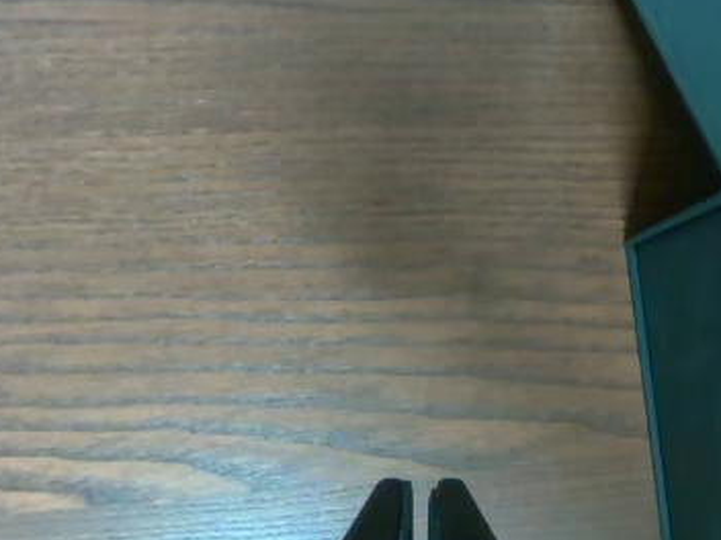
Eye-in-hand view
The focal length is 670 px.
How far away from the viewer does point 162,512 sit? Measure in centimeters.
25.5
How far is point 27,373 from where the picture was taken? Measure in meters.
0.262
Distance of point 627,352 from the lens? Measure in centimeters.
26.2
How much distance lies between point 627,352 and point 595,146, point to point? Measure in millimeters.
87
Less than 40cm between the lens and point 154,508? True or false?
true
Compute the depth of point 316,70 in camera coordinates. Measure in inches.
11.0
